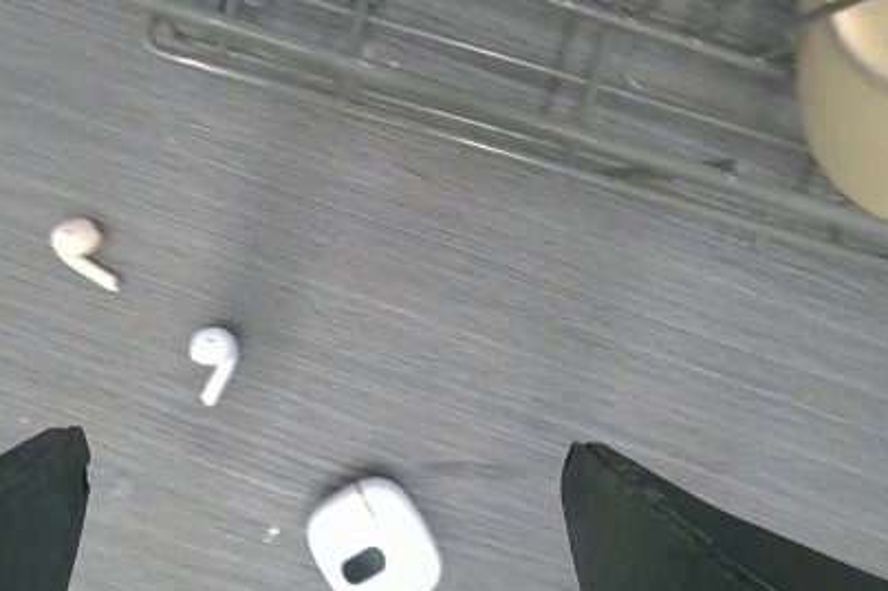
**Question:** Is the white charging case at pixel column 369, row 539 positioned less than 4 in from the arm's fingertips? True or false?
**Answer:** False.

